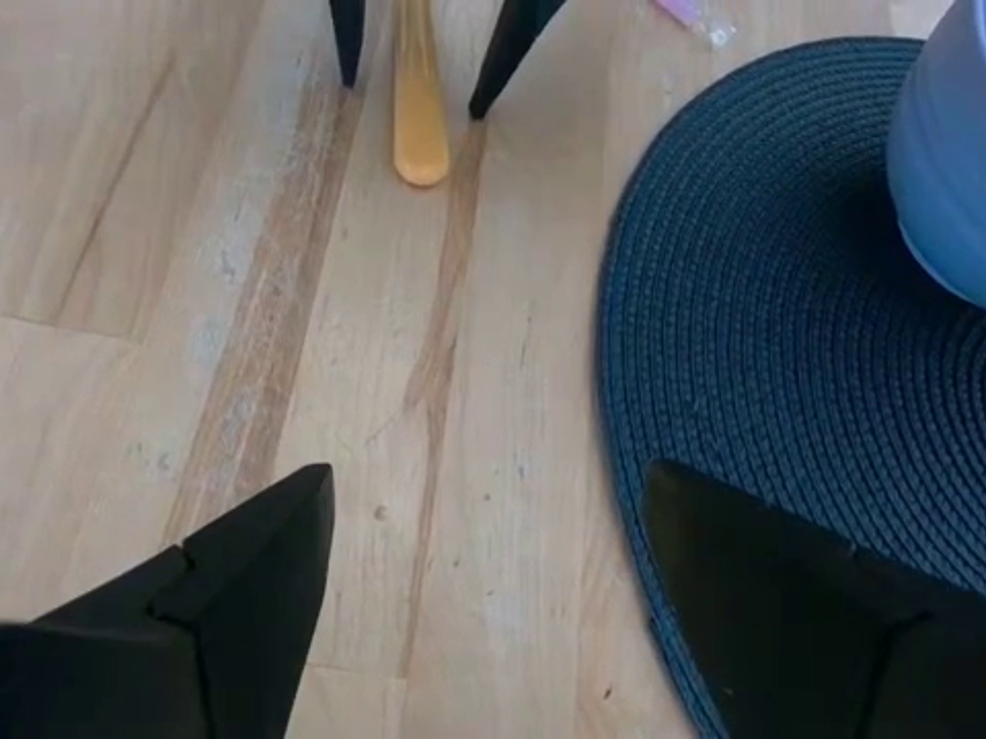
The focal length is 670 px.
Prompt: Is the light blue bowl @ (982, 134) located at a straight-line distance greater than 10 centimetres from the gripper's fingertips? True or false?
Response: true

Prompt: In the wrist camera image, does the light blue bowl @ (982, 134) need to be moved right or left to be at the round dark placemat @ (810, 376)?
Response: left

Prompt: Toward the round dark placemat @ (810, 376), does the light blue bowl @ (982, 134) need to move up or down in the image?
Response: down

